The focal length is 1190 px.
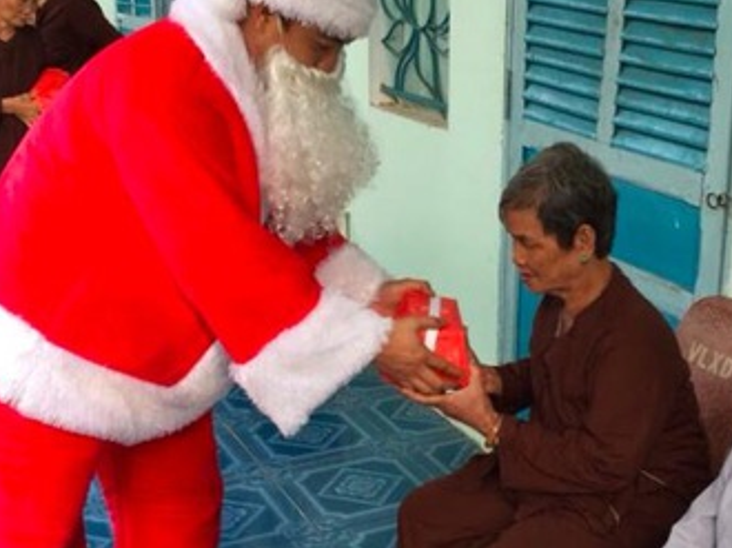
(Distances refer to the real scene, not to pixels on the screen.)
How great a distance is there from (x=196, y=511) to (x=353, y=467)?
1270mm

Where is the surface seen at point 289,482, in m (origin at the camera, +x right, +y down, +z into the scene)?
(-0.24, 0.66, 3.73)

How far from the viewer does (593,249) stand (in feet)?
7.37

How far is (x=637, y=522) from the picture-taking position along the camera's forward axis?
7.36 feet

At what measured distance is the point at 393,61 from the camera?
4650 millimetres

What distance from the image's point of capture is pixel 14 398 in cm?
218

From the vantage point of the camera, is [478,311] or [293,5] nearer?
[293,5]

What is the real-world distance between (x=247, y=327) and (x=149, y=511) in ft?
2.25

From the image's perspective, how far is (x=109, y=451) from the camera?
2500 millimetres

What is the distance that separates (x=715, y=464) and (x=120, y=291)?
124 centimetres

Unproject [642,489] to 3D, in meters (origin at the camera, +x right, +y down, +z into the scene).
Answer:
(0.53, 0.42, 2.25)

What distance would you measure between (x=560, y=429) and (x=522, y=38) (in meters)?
1.57

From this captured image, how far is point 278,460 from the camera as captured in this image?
390cm

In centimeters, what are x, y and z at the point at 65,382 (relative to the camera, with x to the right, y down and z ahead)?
(-54, 20, 216)

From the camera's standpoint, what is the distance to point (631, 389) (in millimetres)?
2153

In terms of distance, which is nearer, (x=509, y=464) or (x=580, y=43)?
(x=509, y=464)

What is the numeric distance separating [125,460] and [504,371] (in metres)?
0.83

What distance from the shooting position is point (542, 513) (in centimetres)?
230

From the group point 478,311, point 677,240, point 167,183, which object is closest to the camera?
point 167,183

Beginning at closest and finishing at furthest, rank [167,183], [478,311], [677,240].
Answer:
1. [167,183]
2. [677,240]
3. [478,311]

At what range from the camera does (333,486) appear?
145 inches

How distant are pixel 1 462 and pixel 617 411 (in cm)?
116

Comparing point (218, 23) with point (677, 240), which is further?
point (677, 240)
